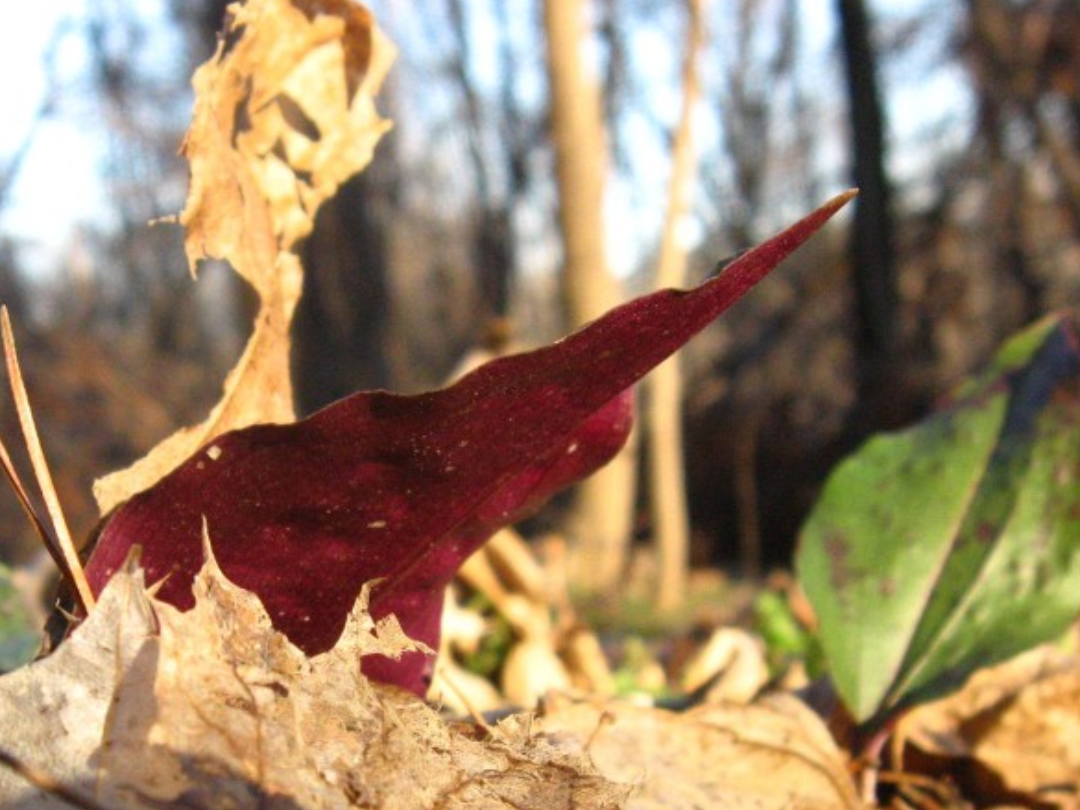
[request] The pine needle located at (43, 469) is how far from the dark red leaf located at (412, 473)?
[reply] About 3.1 cm
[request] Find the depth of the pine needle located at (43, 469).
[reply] About 14.5 cm
